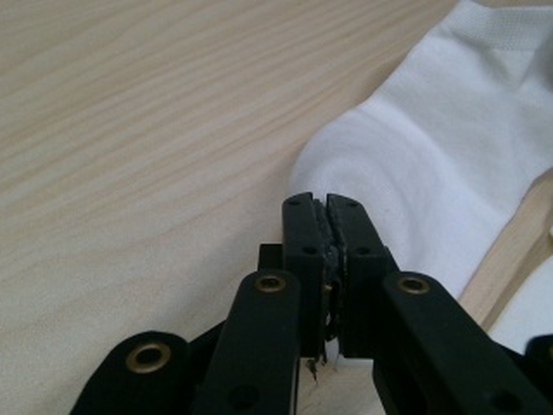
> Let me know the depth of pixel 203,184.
14.6 cm
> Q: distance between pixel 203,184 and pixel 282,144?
3.9 cm
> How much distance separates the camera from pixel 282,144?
16.2 cm
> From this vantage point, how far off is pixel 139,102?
16.3 cm
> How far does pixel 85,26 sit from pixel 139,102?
5.8 cm
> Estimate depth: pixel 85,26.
18.4 cm
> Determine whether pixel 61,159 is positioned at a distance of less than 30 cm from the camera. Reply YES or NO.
YES
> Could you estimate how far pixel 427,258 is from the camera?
12.7 cm
